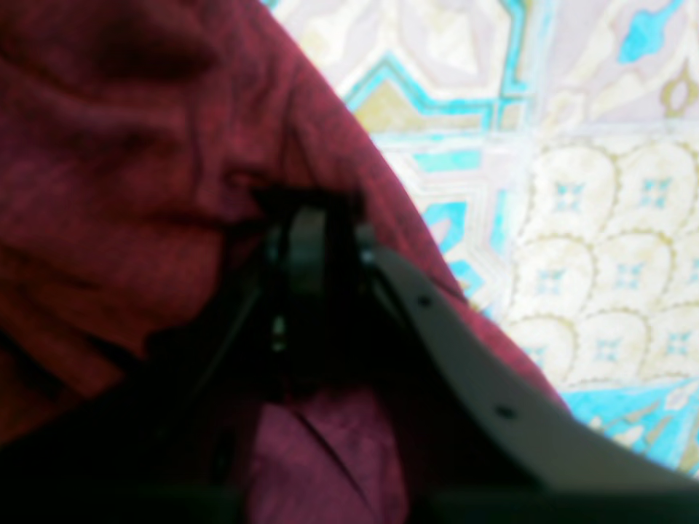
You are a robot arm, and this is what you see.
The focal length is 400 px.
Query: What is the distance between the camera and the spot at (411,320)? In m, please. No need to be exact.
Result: Approx. 0.08 metres
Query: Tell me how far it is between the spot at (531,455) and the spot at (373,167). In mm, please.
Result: Approx. 81 millimetres
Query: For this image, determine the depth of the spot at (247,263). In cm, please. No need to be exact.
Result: Approx. 9 centimetres
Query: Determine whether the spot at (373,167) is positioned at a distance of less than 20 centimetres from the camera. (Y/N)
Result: Y
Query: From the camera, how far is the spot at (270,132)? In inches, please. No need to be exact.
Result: Approx. 4 inches
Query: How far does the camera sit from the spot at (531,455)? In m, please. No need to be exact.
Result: Approx. 0.05 metres
